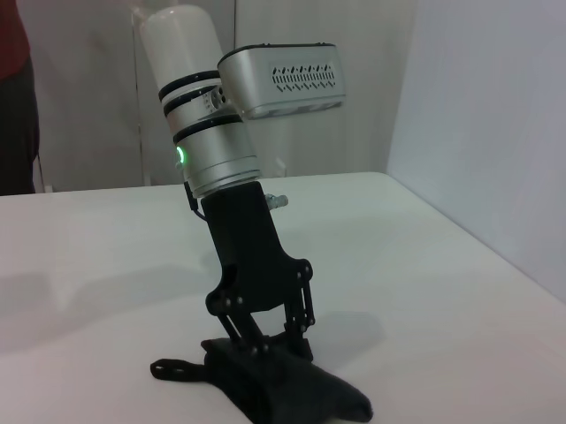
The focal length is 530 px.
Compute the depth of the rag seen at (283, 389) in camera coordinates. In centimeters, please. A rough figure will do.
about 37 cm
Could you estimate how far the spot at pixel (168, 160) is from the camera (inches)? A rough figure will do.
about 73 in
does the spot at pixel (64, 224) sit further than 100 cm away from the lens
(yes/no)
no
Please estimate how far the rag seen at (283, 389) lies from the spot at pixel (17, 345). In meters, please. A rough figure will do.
about 0.22 m
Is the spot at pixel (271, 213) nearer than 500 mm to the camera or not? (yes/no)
no
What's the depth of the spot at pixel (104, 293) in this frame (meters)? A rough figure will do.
about 0.51 m
